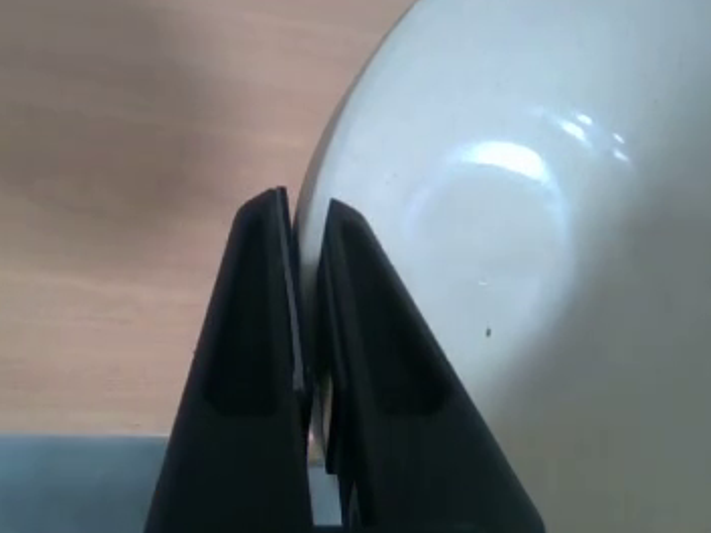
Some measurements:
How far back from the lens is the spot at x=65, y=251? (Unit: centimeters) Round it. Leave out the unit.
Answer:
29
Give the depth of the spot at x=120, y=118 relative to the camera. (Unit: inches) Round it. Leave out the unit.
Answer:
12
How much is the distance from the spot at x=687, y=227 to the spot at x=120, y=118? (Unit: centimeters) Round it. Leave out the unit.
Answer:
25
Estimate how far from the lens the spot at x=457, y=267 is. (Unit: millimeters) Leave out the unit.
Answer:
173
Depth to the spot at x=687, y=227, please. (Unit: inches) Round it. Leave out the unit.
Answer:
7
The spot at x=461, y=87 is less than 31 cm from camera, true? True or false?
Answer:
true
